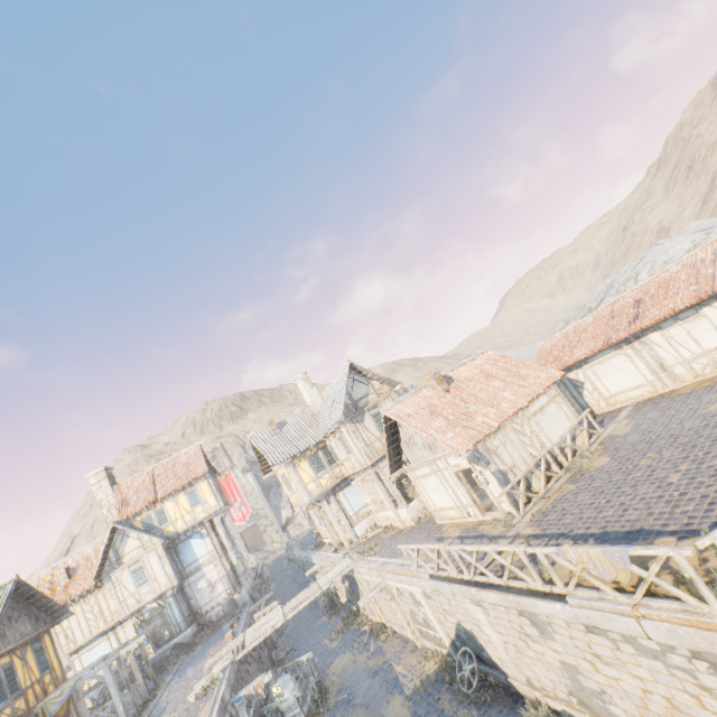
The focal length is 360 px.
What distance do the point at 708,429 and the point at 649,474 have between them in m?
2.48

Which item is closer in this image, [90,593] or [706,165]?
[90,593]

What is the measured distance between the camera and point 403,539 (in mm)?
18609

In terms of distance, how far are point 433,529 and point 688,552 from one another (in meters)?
13.2

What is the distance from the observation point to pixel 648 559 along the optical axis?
7.50 metres

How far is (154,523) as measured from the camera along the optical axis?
26984 millimetres

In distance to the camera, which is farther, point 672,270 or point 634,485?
point 672,270

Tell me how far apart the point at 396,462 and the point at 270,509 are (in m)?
51.0

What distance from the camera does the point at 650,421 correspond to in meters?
14.0

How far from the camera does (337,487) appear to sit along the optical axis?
80.5ft

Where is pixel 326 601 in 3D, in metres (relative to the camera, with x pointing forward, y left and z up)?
(24.89, 2.22, -16.84)

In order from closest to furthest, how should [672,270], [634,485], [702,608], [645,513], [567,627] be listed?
[702,608]
[567,627]
[645,513]
[634,485]
[672,270]

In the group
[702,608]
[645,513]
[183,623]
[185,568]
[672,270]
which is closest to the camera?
[702,608]

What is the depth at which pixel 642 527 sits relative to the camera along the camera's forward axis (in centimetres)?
855

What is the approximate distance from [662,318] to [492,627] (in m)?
13.1

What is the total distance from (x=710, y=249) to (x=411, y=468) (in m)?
15.9

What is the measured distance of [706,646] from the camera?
5.53 meters

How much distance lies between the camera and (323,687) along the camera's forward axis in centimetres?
1585

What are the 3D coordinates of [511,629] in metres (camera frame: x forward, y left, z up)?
(9.77, -4.17, -7.38)

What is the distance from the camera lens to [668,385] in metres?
15.9

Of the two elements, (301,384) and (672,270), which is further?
(301,384)

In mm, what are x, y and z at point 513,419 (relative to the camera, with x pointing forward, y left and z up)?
(14750, -6384, -2512)

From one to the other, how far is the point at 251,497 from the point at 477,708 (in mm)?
56442
